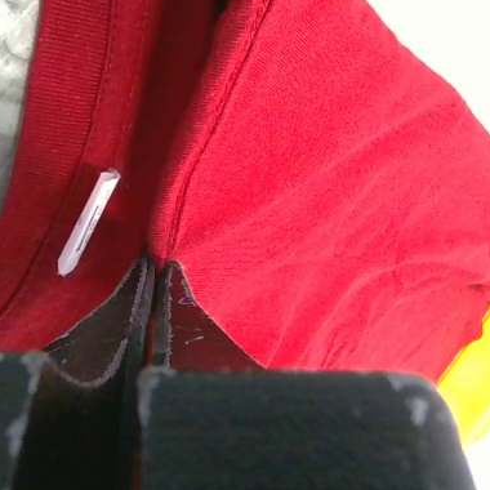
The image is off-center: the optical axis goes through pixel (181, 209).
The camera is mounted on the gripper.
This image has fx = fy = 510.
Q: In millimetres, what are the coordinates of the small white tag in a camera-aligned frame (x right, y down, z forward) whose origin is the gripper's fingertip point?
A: -14, -22, -21
